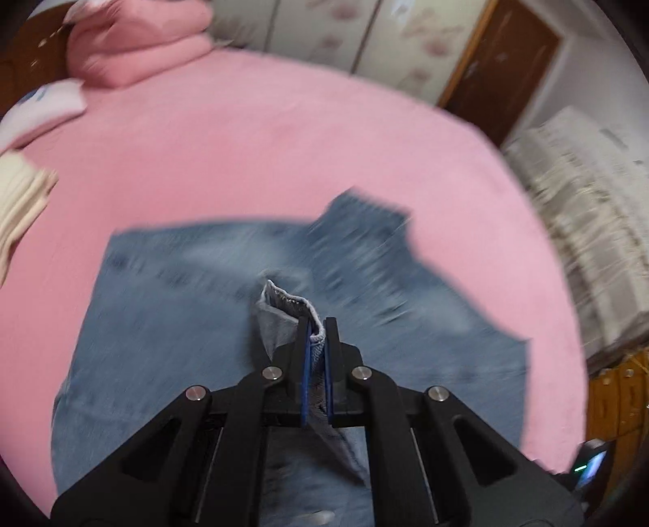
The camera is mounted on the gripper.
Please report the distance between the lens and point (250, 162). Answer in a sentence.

Its depth is about 0.396 meters.

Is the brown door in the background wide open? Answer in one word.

No

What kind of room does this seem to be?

A bedroom

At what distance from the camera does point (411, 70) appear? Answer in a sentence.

It's 1.710 meters away.

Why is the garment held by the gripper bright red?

It's actually blue denim.

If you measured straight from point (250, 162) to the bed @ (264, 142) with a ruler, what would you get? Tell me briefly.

About 0.076 meters, straight-line.

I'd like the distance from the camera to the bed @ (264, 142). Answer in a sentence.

Its depth is about 0.439 meters.

